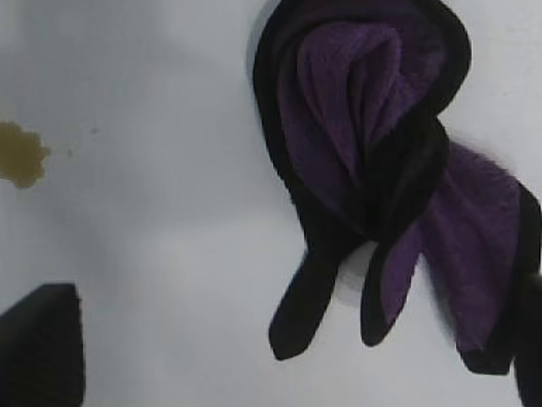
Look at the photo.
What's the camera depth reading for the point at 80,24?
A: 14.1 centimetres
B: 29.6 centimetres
B

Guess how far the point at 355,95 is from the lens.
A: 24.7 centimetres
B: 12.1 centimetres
A

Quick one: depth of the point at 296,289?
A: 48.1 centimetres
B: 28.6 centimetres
B

